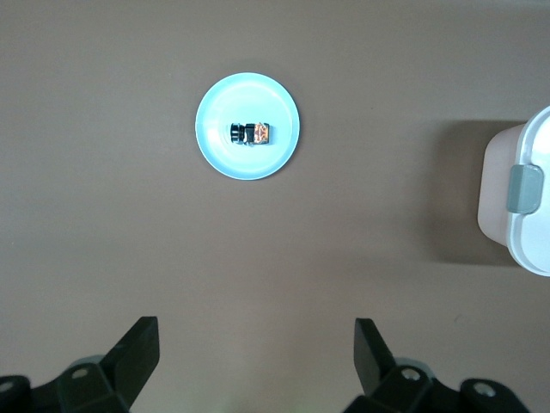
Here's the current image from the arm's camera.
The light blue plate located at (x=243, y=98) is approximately 18.5 cm in width.
